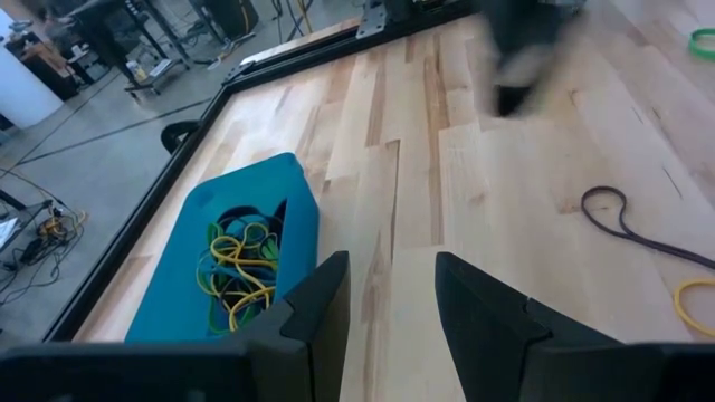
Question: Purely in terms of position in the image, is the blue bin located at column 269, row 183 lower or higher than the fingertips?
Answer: higher

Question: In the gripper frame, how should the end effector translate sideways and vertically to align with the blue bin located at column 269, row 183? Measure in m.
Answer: left 0.103 meters; down 0.050 meters

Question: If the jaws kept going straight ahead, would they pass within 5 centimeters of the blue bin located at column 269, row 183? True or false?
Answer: false

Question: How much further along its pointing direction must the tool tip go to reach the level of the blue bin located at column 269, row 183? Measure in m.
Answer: 0.256 meters

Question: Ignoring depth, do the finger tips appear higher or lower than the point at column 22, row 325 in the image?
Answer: higher

